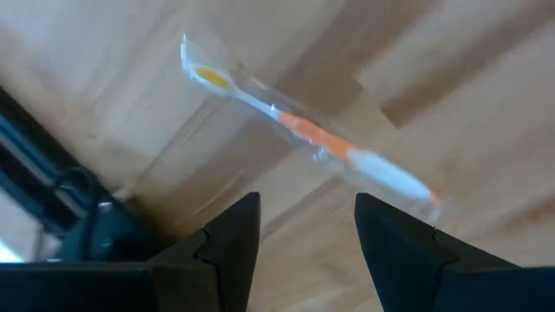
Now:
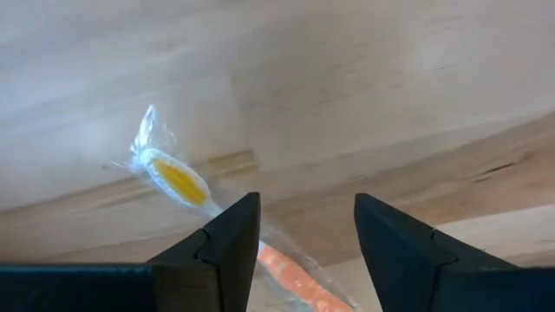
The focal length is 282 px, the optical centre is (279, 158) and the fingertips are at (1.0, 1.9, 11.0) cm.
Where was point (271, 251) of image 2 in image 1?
[286, 115]
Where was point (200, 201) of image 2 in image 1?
[224, 85]
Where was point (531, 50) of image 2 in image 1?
out of view
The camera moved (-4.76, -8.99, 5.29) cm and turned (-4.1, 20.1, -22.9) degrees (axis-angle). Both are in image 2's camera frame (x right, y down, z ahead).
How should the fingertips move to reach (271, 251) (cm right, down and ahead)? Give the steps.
Match in image 1: (286, 115)
Lens distortion: small
With the camera's turn undone = (286, 115) rotated by (4.1, -20.1, 22.9) degrees = (208, 78)
Shift in y = 78 − 251 = -173 px
Pixels from centre = 78 − 158 = -80 px
Depth = (focal length × move down − pixels from centre × move ahead) / shift = (282 × (-8.99) − (-80) × 5.29) / (-173) = (-2535.18 − (-423.2)) / (-173) = -2111.98 / (-173) = 12.2 cm
Right of the camera = (x − centre x) × depth / focal length = (271 − 279) × 12.2 / 282 = -0.3 cm
Down from the camera = (y − centre y) × depth / focal length = (251 − 158) × 12.2 / 282 = 4.0 cm
Offset = (right, down, depth) − fingertips = (-0.3, 4.0, 12.2) − (1.0, 1.9, 11.0) = (-1.3, 2.1, 1.2) cm
Between the fingers? no
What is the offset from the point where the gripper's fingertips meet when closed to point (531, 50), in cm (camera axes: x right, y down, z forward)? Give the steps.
Match in image 1: out of view, so can't triangulate
Depth ≈ 9.6 cm
Right of the camera = (x − centre x) × depth / focal length = (531 − 279) × 9.6 / 282 = 8.6 cm
Down from the camera = (y − centre y) × depth / focal length = (50 − 158) × 9.6 / 282 = -3.7 cm
Offset = (right, down, depth) − fingertips = (8.6, -3.7, 9.6) − (1.0, 1.9, 11.0) = (7.6, -5.6, -1.4) cm
Between the fingers? no
